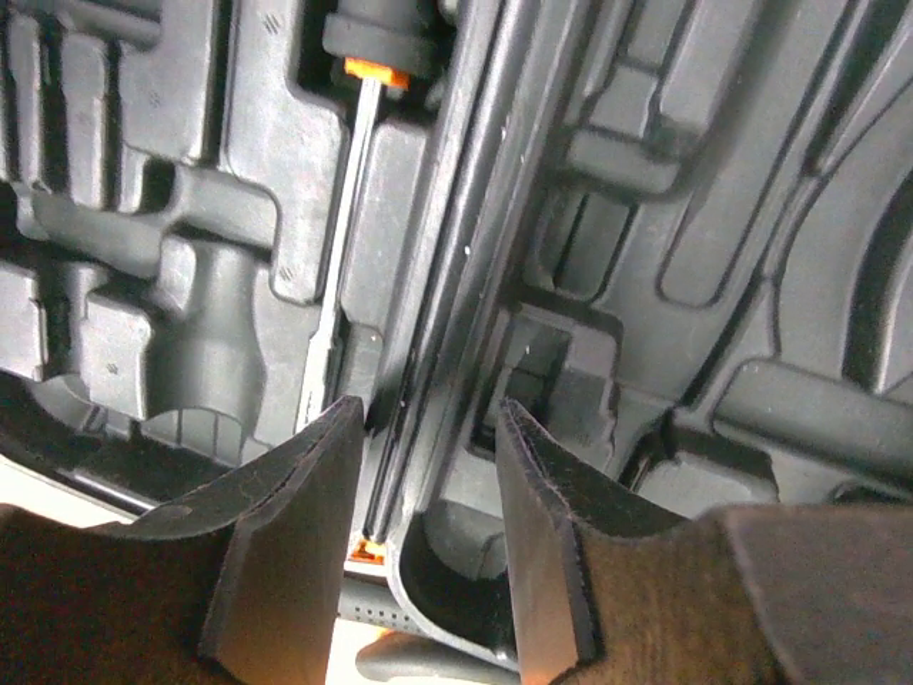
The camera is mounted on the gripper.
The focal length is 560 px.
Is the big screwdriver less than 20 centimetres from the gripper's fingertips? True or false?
true
